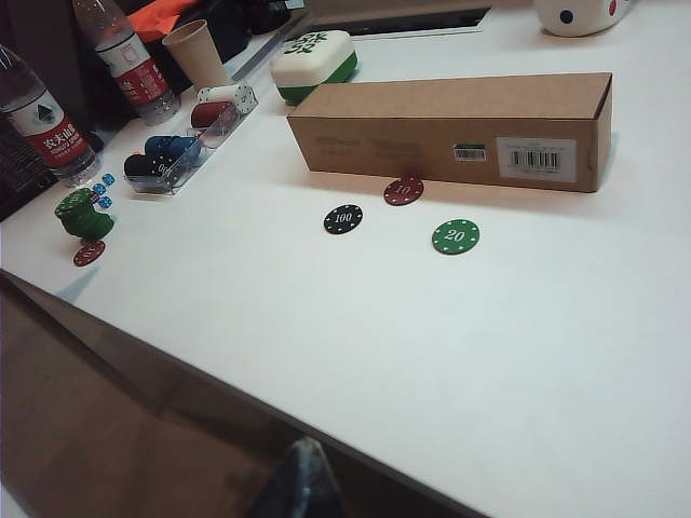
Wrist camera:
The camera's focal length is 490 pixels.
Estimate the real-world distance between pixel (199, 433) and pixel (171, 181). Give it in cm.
77.5cm

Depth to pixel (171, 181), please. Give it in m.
0.605m

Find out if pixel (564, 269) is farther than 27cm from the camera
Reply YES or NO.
YES

